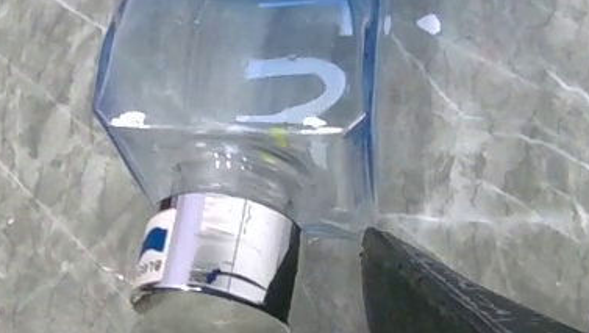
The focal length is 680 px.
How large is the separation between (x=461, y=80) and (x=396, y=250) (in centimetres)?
15.0

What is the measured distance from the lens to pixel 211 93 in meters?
0.142

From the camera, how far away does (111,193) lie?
255 mm

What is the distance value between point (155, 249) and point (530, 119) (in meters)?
0.167

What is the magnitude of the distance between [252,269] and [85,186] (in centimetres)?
14.5

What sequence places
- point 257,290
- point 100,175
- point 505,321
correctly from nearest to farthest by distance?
point 505,321 → point 257,290 → point 100,175

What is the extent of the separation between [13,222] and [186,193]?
5.64 inches

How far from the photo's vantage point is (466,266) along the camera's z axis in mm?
232

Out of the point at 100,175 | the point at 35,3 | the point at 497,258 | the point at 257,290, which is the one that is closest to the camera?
the point at 257,290

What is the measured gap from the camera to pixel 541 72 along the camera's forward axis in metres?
0.266

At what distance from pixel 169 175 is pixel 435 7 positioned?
0.173 m

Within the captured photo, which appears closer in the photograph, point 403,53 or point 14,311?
point 14,311

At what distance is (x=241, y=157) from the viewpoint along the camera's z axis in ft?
0.462

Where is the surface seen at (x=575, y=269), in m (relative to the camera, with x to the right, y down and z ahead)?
(0.088, 0.033, 0.228)

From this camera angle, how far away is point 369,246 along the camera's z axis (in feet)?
0.483

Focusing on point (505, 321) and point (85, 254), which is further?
point (85, 254)

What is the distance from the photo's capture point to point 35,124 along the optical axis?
275 mm

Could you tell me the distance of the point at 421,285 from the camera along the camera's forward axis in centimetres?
11.5

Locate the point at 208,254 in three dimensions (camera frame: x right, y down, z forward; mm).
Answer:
(-17, 17, 132)

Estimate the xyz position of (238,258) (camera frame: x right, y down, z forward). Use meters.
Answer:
(-0.011, 0.018, 0.133)

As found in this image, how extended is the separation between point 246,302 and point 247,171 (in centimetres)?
2.7

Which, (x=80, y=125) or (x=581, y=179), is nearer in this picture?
(x=581, y=179)

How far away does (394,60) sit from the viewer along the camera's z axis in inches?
10.80
